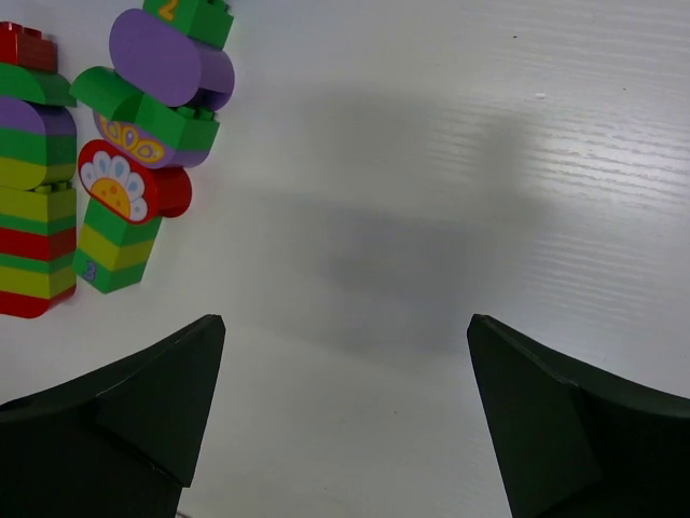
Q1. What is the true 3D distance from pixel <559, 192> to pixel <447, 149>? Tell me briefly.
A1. Just about 59 millimetres.

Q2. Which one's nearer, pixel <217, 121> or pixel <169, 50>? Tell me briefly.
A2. Pixel <169, 50>.

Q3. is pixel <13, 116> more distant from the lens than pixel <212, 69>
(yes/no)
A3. Yes

